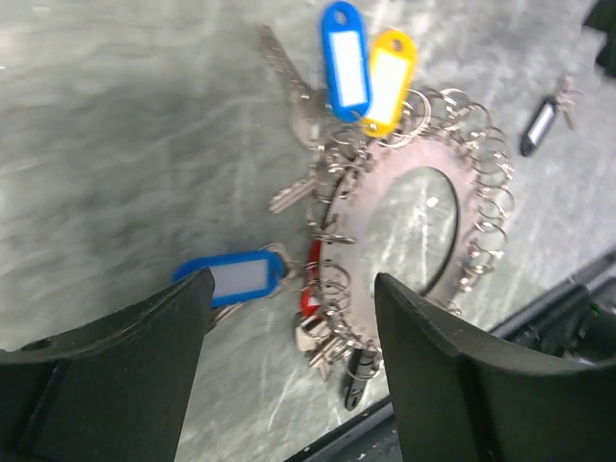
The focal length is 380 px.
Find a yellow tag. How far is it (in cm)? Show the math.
Location: (395, 50)
Edge pixels: (383, 136), (397, 31)
Size in the image = √((397 − 383)² + (136 − 31)²) = 106 px
Physical size ≈ 4.8 cm
Depth = focal length × physical size ÷ size in the image = 380 × 4.8 ÷ 106 = 17.2 cm
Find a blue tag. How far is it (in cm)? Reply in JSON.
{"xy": [343, 36], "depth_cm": 15.7}
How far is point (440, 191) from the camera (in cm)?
23.1
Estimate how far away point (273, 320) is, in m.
0.185
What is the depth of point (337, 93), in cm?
16.2
